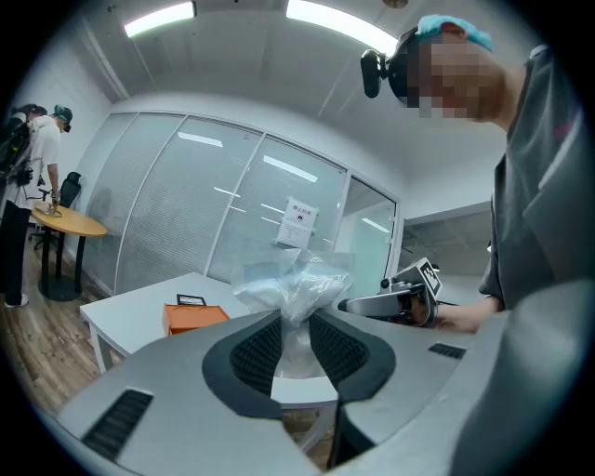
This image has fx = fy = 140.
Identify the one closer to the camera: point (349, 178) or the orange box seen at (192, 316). The orange box seen at (192, 316).
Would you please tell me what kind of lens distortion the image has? Strong fisheye distortion with dark corners.
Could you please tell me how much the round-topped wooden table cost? I'm sorry, but the photo can't tell me the table's price.
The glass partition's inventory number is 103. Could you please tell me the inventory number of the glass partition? It is 103.
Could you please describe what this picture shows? A gripper holds a clear plastic bag near a white table in an office-like room, while a person wearing head-mounted gear stands close by on the right and others stand in the background on the left.
